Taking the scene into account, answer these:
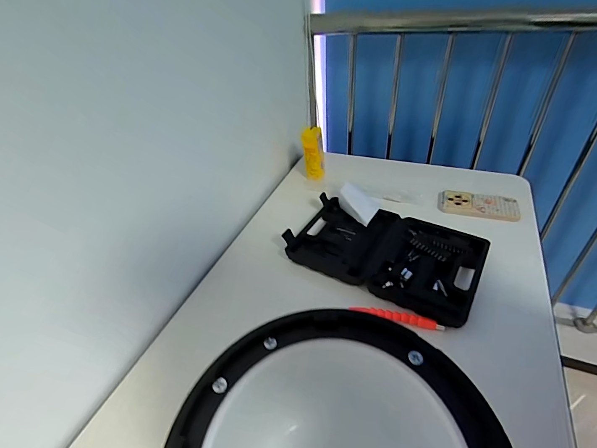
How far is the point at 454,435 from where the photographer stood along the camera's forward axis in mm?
136

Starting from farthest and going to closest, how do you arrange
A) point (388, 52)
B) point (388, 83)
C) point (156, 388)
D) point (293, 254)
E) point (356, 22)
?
1. point (388, 83)
2. point (388, 52)
3. point (356, 22)
4. point (293, 254)
5. point (156, 388)

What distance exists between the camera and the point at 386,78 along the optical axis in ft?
3.358

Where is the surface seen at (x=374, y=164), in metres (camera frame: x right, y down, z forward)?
(0.218, -0.172, 0.952)

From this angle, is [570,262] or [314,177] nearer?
[314,177]

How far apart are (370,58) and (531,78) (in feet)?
1.329

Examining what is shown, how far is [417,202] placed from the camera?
0.819 m

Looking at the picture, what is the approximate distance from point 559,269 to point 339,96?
968 mm

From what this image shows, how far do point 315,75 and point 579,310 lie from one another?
124.9 centimetres

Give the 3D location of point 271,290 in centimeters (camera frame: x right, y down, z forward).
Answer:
(-5.0, 12.0, 60.3)

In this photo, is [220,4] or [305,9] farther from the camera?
[305,9]

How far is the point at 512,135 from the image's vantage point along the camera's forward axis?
91.5 centimetres

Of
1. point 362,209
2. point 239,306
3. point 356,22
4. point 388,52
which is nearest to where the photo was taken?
point 239,306

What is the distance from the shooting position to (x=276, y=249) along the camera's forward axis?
0.704 meters

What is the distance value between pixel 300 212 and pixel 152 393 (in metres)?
0.468

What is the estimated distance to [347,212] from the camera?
2.430 ft

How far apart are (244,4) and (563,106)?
0.807 m

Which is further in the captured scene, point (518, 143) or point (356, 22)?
point (518, 143)

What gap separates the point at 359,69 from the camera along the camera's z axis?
100.0cm

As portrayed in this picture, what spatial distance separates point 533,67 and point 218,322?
2.968 feet

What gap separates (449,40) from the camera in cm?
80.6

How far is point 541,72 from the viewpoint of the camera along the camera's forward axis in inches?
30.98

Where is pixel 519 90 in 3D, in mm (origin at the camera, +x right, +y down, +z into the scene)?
(555, -333, 830)
